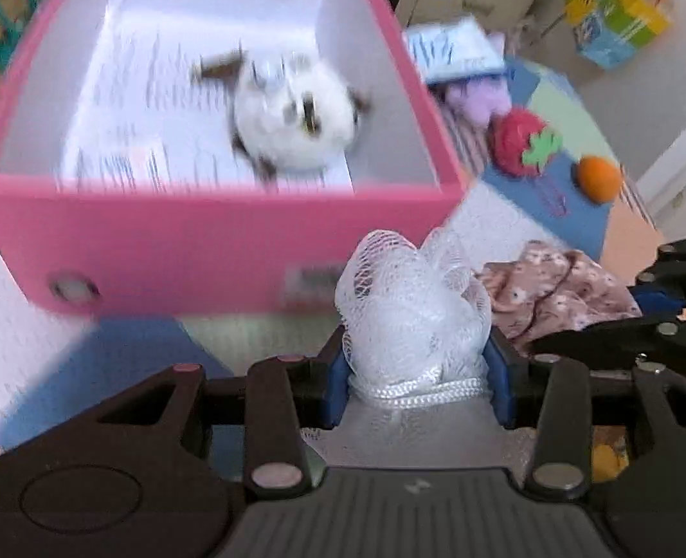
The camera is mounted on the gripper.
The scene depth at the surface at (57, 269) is 7.3 in.
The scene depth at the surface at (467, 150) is 15.1 in.
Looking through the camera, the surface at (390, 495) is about 2.3 in away.
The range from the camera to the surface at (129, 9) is 13.5 in.
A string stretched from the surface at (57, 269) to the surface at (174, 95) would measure 7.4 in.
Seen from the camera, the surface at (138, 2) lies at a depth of 13.4 in.
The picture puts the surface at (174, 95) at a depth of 12.6 in.
